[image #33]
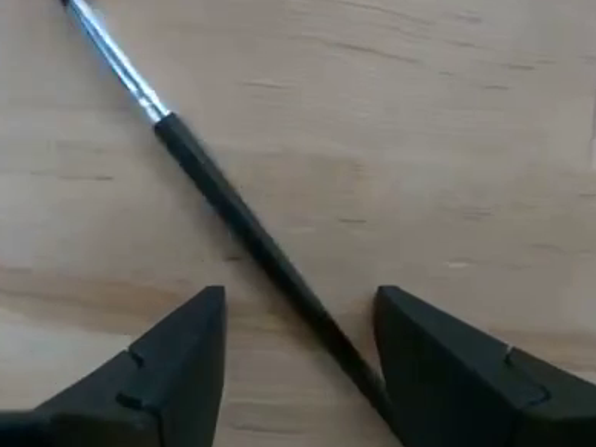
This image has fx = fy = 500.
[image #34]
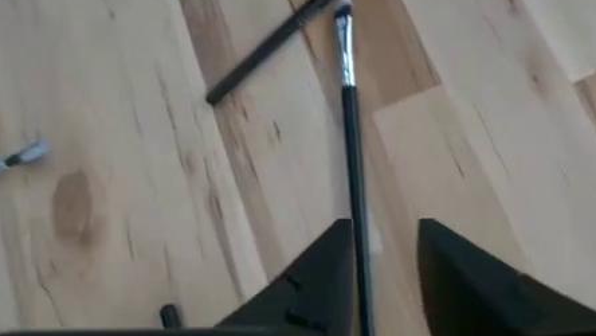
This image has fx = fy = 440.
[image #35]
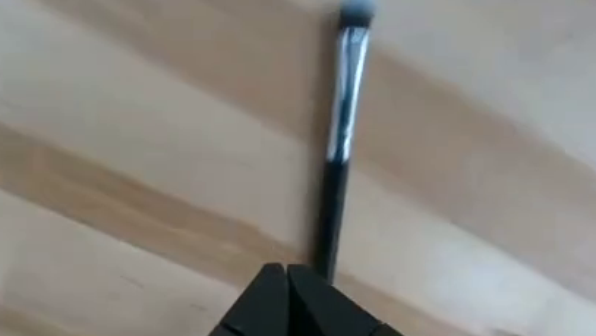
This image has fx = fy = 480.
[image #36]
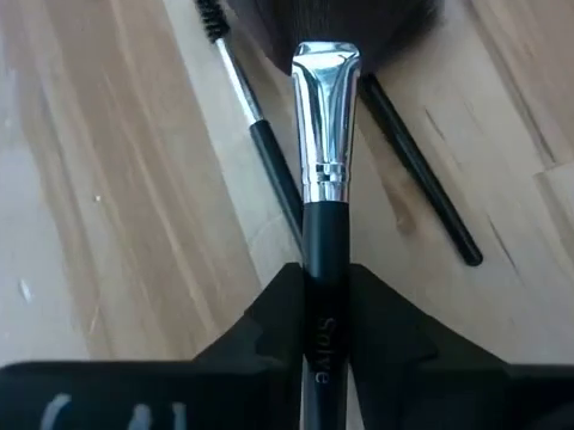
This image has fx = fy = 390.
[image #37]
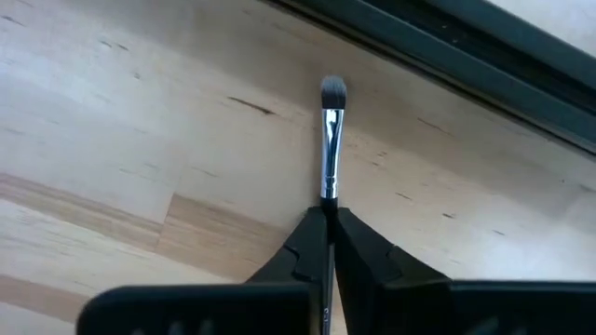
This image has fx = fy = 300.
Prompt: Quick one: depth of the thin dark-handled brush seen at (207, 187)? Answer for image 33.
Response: The thin dark-handled brush seen at (207, 187) is at a depth of 10.5 cm.

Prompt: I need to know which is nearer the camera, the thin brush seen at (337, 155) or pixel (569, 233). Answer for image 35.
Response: Between the thin brush seen at (337, 155) and pixel (569, 233), the one closer to the camera is the thin brush seen at (337, 155).

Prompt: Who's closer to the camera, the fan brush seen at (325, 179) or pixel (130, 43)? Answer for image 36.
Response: Weighing the fan brush seen at (325, 179) against pixel (130, 43) for camera distance, the nearer is the fan brush seen at (325, 179).

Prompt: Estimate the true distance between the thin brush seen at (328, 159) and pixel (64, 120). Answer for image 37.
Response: The vector from the thin brush seen at (328, 159) to pixel (64, 120) has a length of 7.8 cm.

